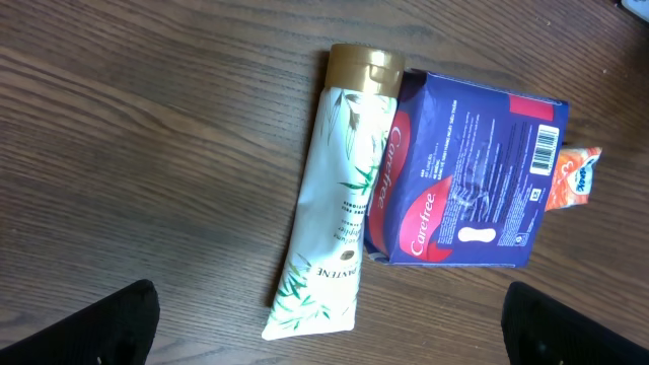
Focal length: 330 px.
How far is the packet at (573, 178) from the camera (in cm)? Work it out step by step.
Physical size: about 5.1 cm
Edges: (566, 207), (581, 148)
Size in the image = sqrt((581 - 566)^2 + (207 - 148)^2) = 61 px
Depth = focal length * physical size / size in the image = 330 * 5.1 / 61 = 27.6 cm
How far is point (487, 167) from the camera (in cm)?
20.8
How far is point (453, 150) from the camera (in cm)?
20.0
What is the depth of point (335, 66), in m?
0.194
